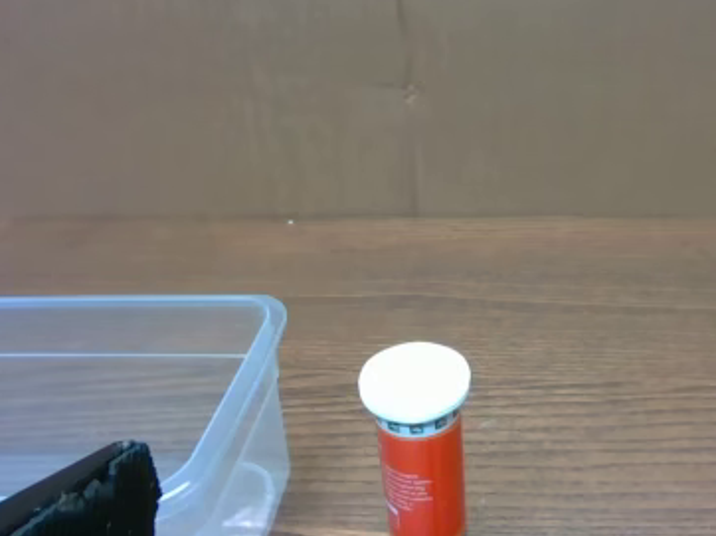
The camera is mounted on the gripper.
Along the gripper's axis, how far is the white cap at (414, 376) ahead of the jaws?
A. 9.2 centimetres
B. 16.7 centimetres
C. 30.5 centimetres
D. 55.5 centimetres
A.

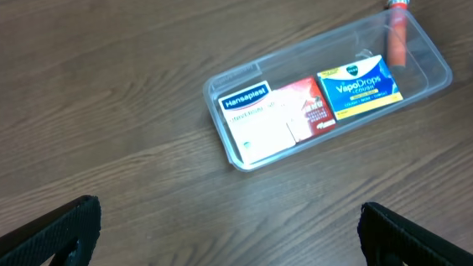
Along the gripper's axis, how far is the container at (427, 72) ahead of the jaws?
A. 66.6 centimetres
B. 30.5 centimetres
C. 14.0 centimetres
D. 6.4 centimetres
B.

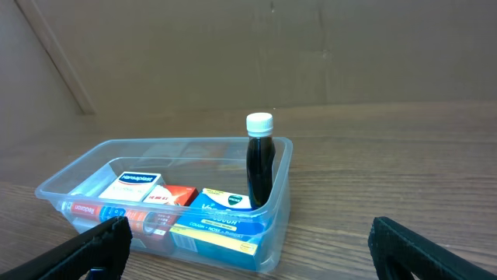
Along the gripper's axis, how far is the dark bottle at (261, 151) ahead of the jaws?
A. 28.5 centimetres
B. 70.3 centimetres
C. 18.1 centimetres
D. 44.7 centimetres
C.

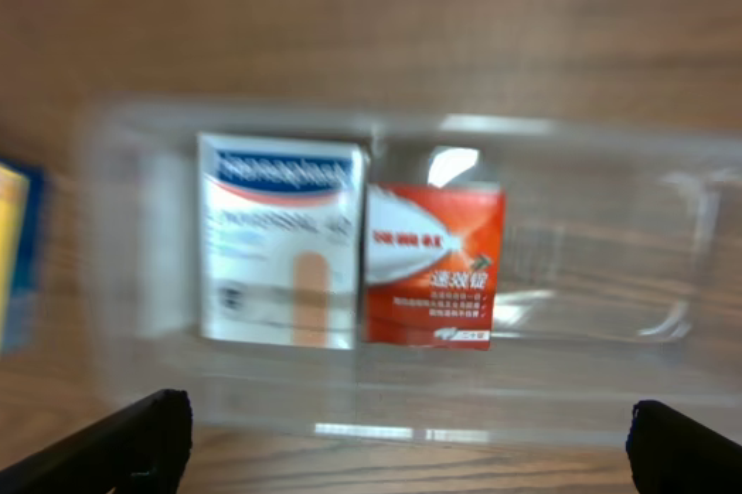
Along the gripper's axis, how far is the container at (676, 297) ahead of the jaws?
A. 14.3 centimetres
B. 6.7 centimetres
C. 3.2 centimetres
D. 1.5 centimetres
A.

